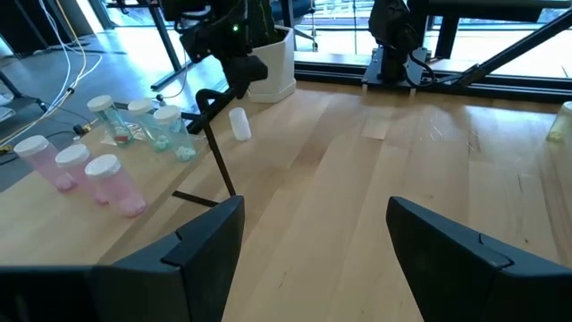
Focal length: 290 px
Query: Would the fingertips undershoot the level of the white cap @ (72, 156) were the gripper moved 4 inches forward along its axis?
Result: Yes
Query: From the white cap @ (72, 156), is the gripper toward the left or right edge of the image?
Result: right
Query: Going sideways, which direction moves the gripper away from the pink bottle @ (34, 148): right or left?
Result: right
